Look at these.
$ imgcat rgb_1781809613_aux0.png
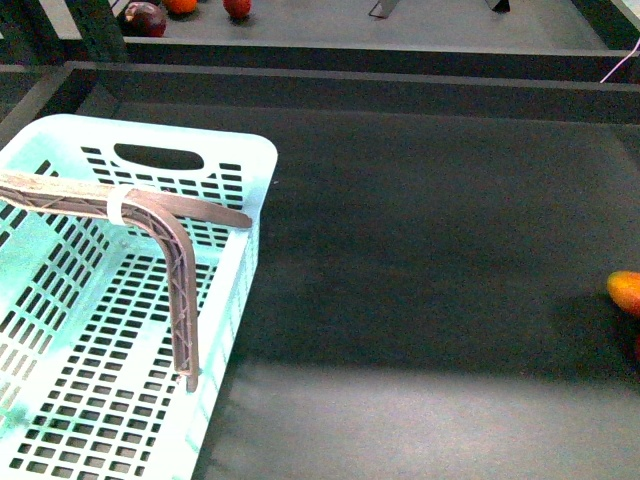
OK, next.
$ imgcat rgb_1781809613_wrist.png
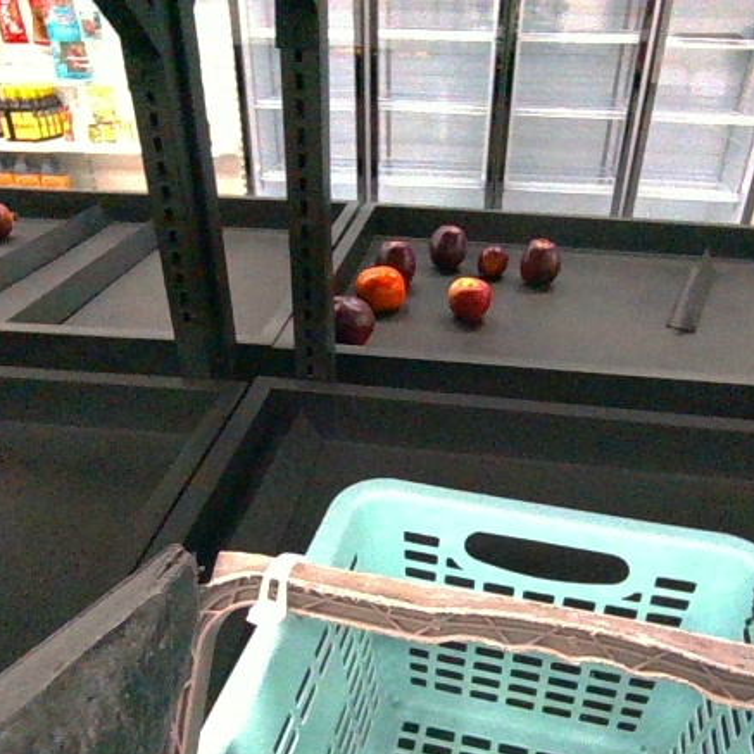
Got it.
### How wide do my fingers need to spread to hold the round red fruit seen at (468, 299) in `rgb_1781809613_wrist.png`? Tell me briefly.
2.9 inches or so.

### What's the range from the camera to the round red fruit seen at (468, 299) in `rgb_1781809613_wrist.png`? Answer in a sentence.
That's 46.6 inches.

